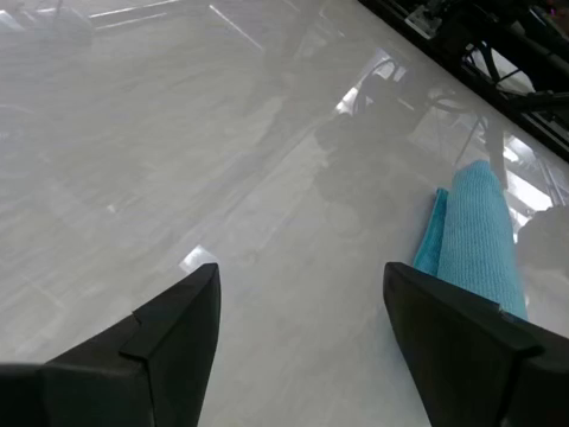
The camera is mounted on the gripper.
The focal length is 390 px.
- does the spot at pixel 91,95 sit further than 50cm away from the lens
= no
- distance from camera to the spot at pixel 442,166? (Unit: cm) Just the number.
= 42.6
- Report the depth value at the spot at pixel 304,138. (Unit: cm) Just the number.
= 31.9
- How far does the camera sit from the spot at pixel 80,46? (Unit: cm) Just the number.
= 24.5
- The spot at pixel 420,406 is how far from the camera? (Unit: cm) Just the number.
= 21.4
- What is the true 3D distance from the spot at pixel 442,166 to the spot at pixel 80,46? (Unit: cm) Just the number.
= 36.1
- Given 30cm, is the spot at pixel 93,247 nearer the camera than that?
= yes
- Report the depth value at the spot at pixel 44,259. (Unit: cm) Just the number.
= 15.5
